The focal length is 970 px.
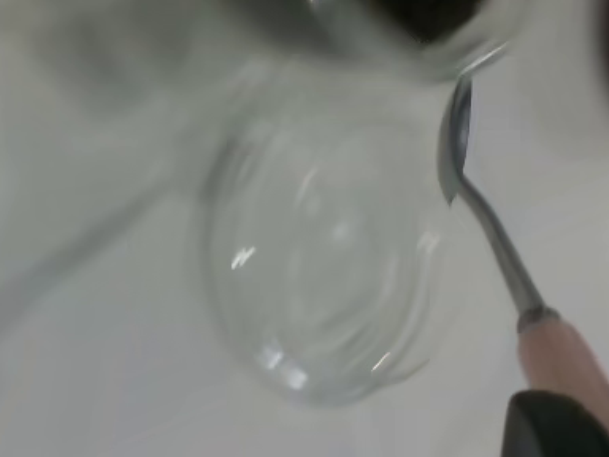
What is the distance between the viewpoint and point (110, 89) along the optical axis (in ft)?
0.791

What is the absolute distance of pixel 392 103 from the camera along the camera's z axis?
12.41 inches

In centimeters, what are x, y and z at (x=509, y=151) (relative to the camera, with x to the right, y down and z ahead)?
(7.5, -2.8, 36.2)

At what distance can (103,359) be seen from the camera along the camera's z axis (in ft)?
0.789

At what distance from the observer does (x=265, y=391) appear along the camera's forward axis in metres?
0.279

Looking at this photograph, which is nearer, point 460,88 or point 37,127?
point 37,127

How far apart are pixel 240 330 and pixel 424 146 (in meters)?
0.098

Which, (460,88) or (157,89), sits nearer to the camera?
(157,89)

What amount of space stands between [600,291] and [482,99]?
108 mm

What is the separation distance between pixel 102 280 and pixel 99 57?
55 millimetres

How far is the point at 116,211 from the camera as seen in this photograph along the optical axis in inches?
9.56

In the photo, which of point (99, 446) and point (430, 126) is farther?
point (430, 126)

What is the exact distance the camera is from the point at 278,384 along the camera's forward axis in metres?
0.282

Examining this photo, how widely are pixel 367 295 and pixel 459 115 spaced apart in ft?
0.251

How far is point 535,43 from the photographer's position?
0.373 m

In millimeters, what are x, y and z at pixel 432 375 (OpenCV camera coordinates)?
(43, 50, 332)

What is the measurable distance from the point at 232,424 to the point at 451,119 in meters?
0.134

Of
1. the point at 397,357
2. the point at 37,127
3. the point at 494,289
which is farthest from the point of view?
the point at 494,289

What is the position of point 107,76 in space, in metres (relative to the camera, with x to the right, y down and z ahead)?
(-0.049, -0.038, 0.240)

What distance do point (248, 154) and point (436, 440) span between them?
127 millimetres

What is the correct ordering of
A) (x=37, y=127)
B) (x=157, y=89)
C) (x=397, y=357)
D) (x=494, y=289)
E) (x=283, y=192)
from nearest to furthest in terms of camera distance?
1. (x=37, y=127)
2. (x=157, y=89)
3. (x=283, y=192)
4. (x=397, y=357)
5. (x=494, y=289)

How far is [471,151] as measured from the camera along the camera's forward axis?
346 millimetres

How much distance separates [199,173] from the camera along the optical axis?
26.1 cm
